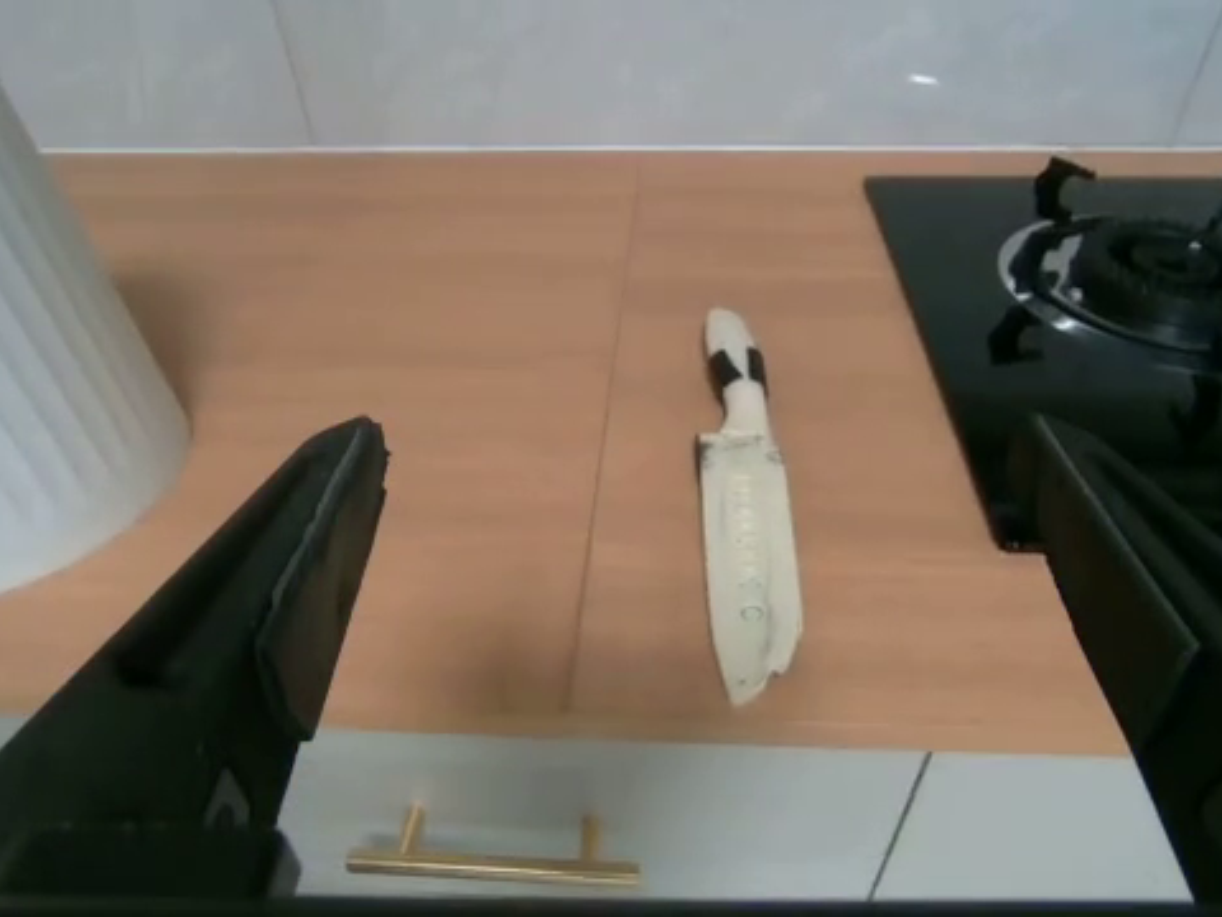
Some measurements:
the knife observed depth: 15.3 inches.
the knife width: 1.7 inches.
